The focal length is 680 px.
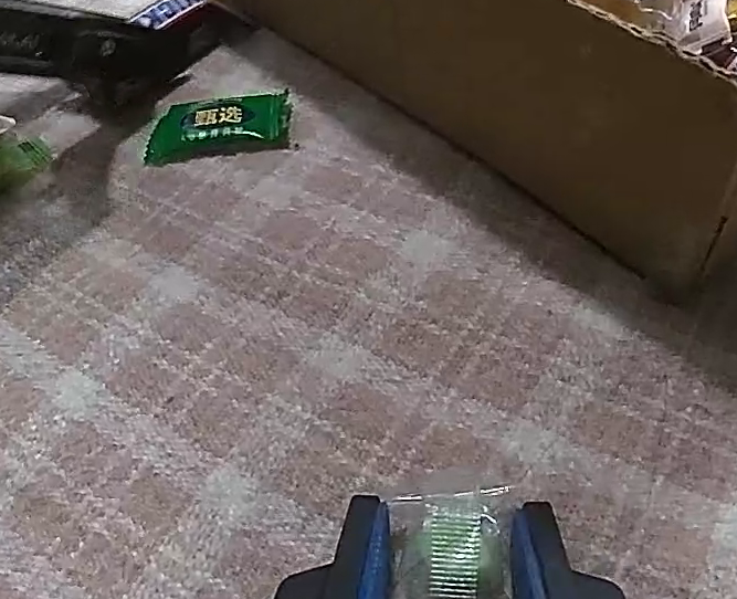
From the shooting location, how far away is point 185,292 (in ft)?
0.554

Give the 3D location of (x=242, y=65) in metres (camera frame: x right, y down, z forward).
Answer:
(-0.047, -0.086, 0.238)

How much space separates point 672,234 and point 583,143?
0.097ft

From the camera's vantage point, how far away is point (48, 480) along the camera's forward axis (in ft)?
0.447

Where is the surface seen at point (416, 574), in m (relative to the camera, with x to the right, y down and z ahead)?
(0.008, 0.050, 0.116)

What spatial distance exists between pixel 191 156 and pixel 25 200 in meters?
0.057

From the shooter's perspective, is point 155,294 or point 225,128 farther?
point 225,128

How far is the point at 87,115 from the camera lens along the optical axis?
0.228 m

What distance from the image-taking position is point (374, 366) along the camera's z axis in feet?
0.495

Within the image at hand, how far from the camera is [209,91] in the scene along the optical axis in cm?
22.8

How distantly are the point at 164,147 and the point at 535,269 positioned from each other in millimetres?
120

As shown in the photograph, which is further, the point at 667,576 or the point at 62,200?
the point at 62,200

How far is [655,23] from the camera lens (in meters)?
0.178

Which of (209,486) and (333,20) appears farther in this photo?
(333,20)

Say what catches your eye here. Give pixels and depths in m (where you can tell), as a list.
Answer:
- box (549, 70): 0.144 m
- clear-wrapped green candy (452, 573)

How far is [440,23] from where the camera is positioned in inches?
6.45

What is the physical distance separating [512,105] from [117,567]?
0.139m

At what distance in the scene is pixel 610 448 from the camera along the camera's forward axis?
0.133 metres
